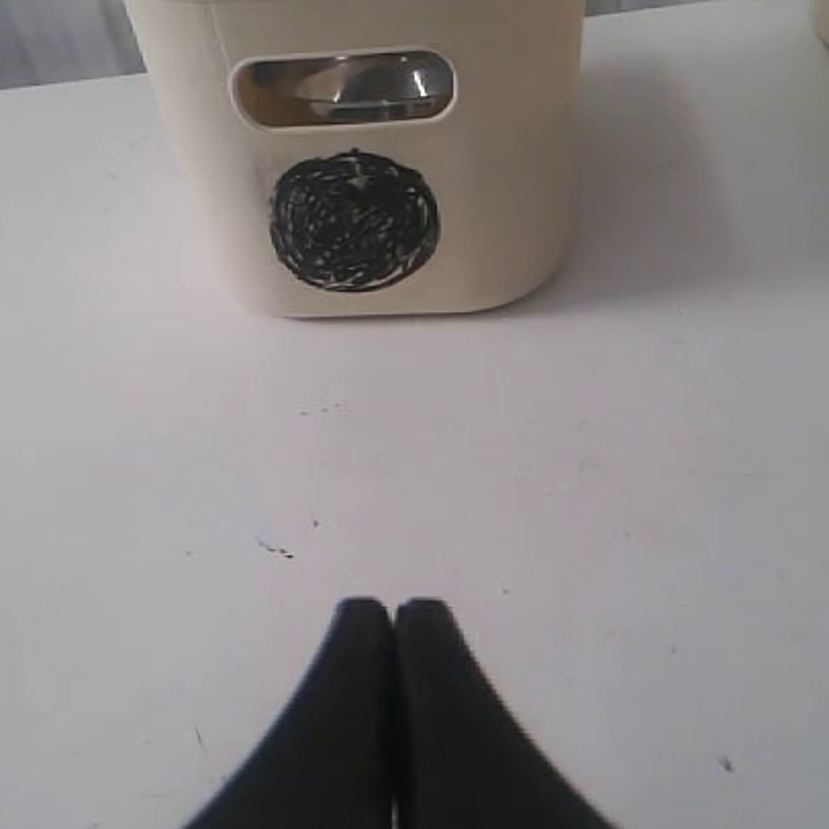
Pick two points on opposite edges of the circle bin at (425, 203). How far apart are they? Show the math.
Physical size ≈ 15.4 cm
Edge pixels: (174, 137), (572, 137)
Size in pixels = 572 - 174 = 398 px
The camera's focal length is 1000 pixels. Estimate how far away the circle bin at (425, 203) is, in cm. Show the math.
Distance = focal length · physical size / size in pixels = 1000 · 15.4 / 398 = 38.7 cm
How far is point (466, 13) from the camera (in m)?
0.329
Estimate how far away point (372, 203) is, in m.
0.384
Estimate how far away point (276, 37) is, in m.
0.341
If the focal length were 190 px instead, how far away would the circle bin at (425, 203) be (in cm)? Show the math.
Distance = focal length · physical size / size in pixels = 190 · 15.4 / 398 = 7.4 cm
